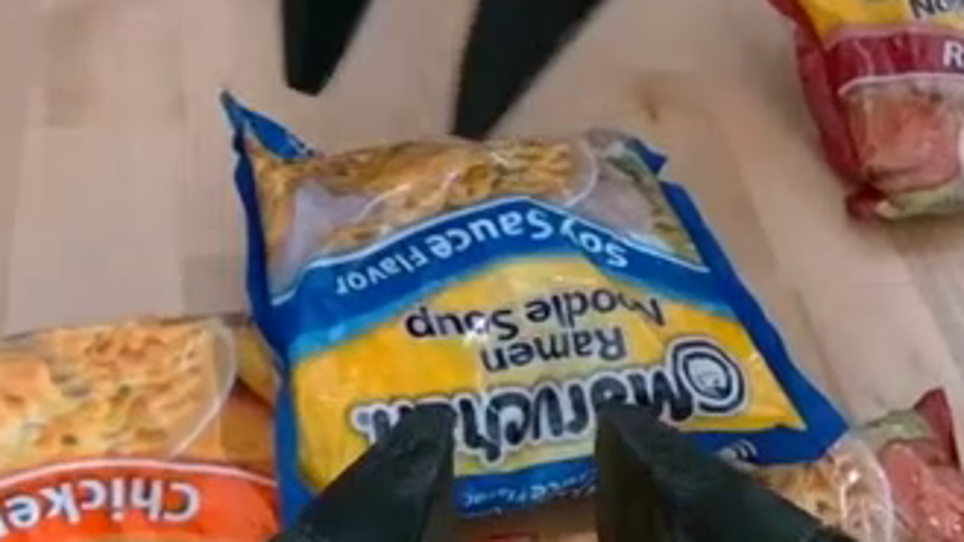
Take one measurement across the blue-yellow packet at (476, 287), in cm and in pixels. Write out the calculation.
True size ≈ 11.9 cm
Edges: (257, 318), (724, 252)
Apparent size = √((724 − 257)² + (318 − 252)²) = 472 px
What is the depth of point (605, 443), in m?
0.10
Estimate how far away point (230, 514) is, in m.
0.20
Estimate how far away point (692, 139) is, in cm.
33.7
